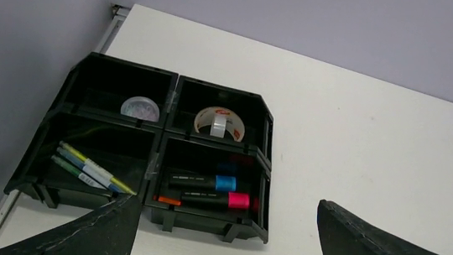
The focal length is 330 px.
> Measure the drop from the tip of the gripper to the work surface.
about 13.0 inches
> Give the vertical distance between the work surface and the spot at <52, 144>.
about 0.9 inches
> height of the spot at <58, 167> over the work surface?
about 0.0 inches
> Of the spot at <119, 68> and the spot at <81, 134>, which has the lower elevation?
the spot at <81, 134>
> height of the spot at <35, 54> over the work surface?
about 3.2 inches
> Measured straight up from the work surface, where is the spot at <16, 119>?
about 1.4 inches
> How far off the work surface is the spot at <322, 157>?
about 0.0 inches
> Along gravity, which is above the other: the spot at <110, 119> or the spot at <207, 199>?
the spot at <110, 119>
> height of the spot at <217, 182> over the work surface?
about 0.7 inches
